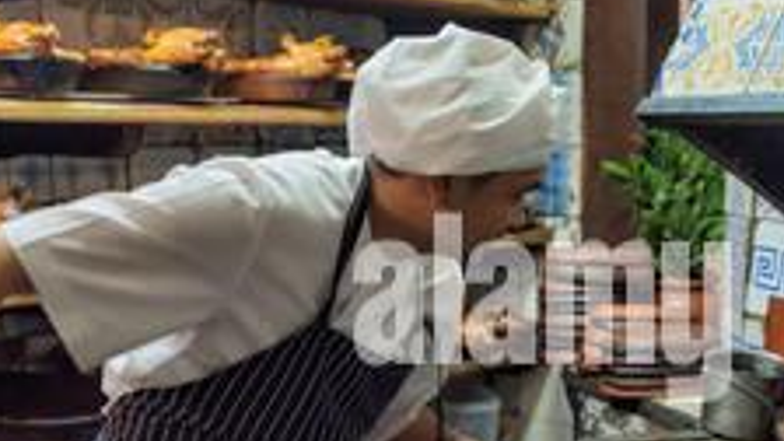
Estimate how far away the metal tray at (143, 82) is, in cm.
303.5
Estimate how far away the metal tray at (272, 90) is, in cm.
336.3
